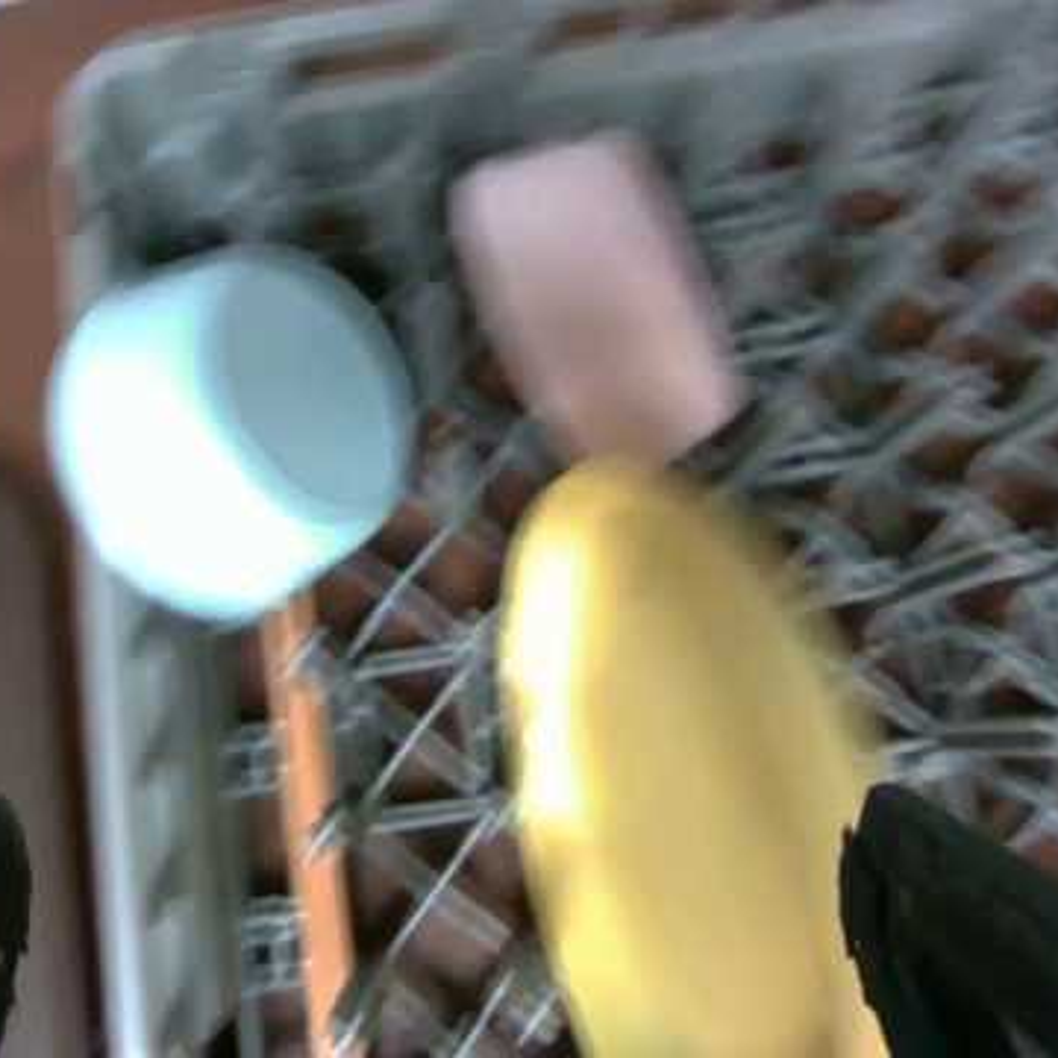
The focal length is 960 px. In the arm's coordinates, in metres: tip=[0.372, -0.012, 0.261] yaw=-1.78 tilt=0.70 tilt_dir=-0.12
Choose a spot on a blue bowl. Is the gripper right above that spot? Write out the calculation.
Blue bowl: at (227, 427)
Where the gripper would land: (473, 811)
Error right in the picture ≈ -0.066 m
Error up in the picture ≈ 0.106 m
Picture right, in the arm's axes = (cos(yaw), sin(yaw)) = (cos(-1.78), sin(-1.78)) = (-0.208, -0.978)
Picture up, in the arm's axes = (-sin(yaw), cos(yaw)) = (0.978, -0.208)
Move = error right × picture right + error up × picture up = -0.066 × (-0.208, -0.978) + 0.106 × (0.978, -0.208) = (0.117, 0.043) m
New position = tip + move = (0.372, -0.012) + (0.117, 0.043) = (0.489, 0.031) m
Distance to move = √(0.117² + 0.043²) = 0.125 m
Lined up (within 0.02 m)? 0.125 ≥ 0.02, so no
